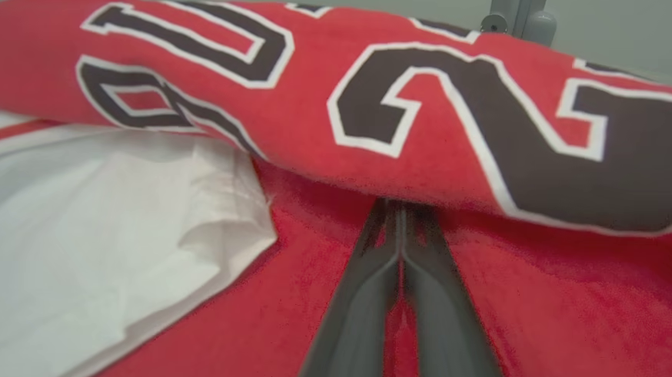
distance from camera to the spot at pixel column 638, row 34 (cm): 41.2
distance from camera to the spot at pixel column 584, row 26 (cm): 43.9
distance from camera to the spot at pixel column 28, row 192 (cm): 13.9
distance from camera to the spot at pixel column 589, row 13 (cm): 42.5
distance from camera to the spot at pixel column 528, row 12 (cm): 45.8
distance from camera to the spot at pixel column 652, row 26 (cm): 39.9
